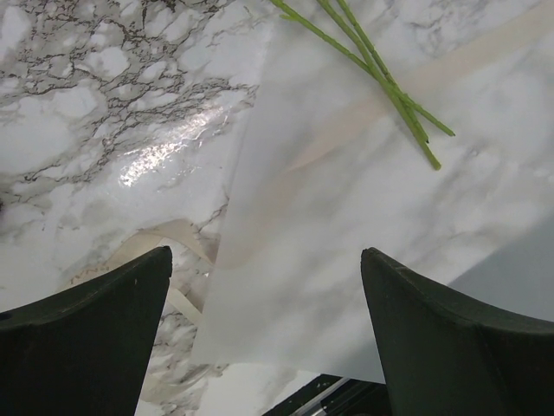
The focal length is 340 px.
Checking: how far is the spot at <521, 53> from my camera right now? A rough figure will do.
32 cm
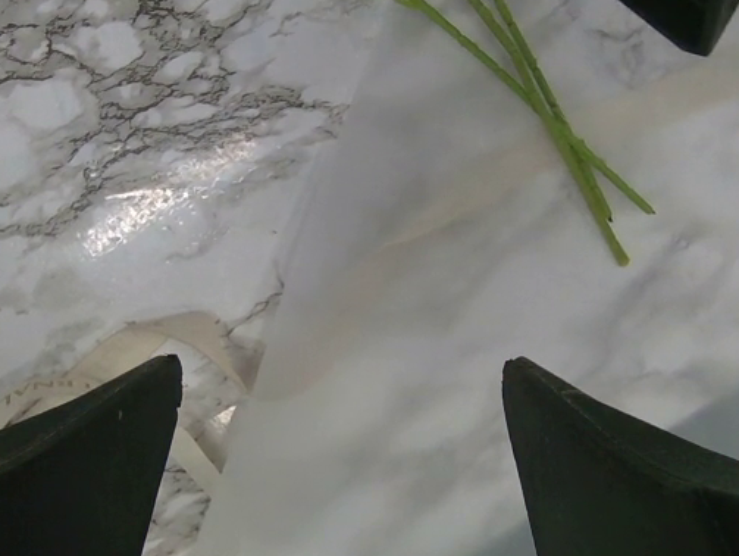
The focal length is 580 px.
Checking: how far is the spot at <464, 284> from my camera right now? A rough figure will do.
33 cm
